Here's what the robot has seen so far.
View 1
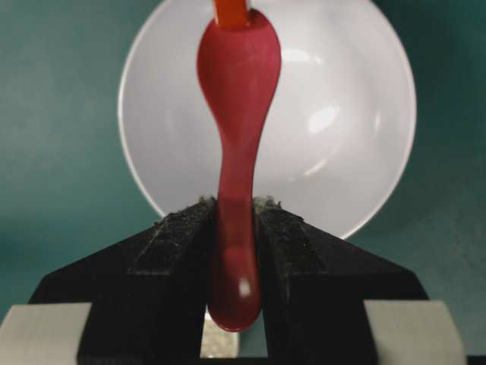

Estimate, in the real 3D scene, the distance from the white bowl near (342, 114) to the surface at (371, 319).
Roughly 8.9 inches in a straight line.
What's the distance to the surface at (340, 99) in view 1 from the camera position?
The depth is 11.3 inches.
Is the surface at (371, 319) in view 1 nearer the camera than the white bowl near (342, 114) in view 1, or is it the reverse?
Closer: the surface at (371, 319) in view 1
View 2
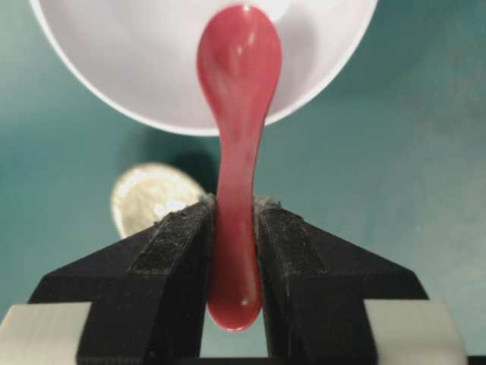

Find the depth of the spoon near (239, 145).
I'd estimate 6.7 inches.
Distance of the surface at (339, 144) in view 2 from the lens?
That's 11.3 inches.
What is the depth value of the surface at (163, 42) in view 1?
10.4 inches.
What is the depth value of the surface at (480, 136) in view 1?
Around 11.5 inches.
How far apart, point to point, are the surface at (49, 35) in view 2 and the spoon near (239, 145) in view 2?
Estimated: 4.5 inches.
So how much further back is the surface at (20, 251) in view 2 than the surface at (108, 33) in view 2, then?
Approximately 4.6 inches.
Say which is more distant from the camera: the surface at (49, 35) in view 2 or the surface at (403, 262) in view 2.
The surface at (403, 262) in view 2, it's more distant.
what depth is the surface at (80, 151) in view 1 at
Depth: 13.6 inches.
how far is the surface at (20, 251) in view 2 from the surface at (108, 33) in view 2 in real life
7.6 inches
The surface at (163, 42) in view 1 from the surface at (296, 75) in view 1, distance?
The distance is about 3.2 inches.
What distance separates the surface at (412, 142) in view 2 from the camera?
Around 11.0 inches.
